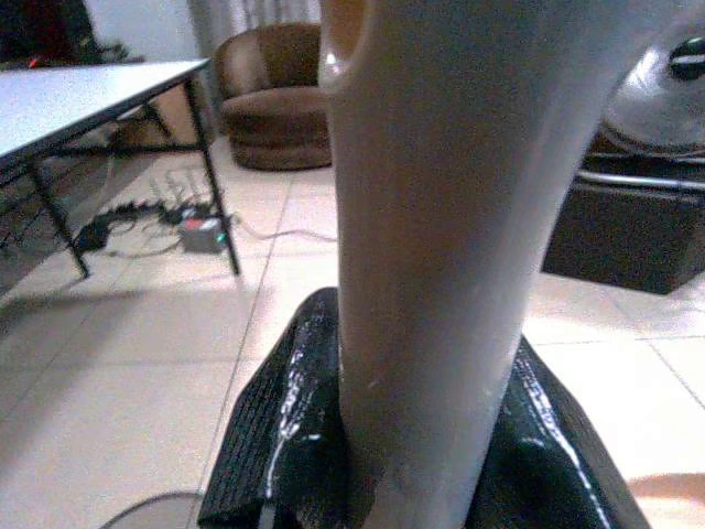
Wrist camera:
How far does the point at 459,488 lie from the point of view of this shot?
Answer:
2.4 inches
Which of the point at 666,392 and the point at 619,484 is at the greater distance from the camera?
Answer:
The point at 666,392
What is the Euclidean distance between the point at 459,488 and the point at 415,22?
Answer:
2.3 inches
camera to the point at 543,393 distance pls
Answer:
2.4 inches
Give me the range from the camera to the point at 375,78.
Answer:
2.0 inches
Please give distance of the point at 666,392 from the point at 619,484.
Answer:
44.7 inches
